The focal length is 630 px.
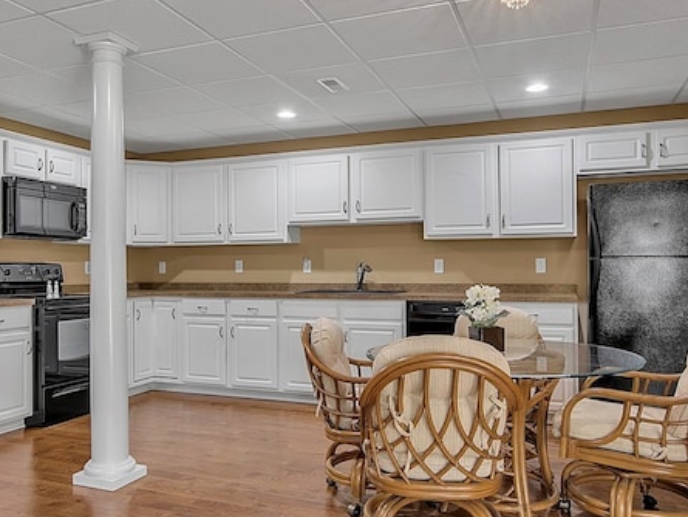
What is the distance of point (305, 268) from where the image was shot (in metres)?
6.11

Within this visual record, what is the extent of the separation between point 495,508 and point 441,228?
302 centimetres

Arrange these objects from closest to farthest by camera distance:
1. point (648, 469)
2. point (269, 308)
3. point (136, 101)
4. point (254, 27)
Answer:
point (648, 469) < point (254, 27) < point (136, 101) < point (269, 308)

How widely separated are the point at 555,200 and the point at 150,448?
3.49 meters

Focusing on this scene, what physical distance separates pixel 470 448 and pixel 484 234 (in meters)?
3.19

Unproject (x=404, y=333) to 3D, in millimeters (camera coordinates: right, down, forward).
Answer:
(481, 604, 5129)

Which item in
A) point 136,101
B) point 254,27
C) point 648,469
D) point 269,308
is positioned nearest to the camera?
point 648,469

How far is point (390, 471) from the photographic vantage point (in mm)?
2353

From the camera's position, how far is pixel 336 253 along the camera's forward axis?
19.7 ft

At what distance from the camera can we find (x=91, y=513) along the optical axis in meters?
2.96

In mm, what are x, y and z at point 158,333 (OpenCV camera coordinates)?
(-1751, 708, 5900)

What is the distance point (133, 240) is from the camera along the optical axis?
6.12m

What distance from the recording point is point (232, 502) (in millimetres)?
3129

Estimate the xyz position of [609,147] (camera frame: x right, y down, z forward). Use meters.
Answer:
(2.00, -0.83, 4.90)

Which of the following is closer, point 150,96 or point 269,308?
point 150,96

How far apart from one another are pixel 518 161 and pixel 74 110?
3.51 meters

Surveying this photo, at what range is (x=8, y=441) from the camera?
417cm

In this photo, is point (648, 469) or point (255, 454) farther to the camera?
point (255, 454)

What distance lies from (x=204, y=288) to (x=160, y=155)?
4.92 feet

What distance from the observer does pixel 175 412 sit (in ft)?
16.7

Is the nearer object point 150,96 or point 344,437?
point 344,437

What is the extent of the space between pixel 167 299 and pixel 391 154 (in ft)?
8.08

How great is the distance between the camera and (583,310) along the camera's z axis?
205 inches
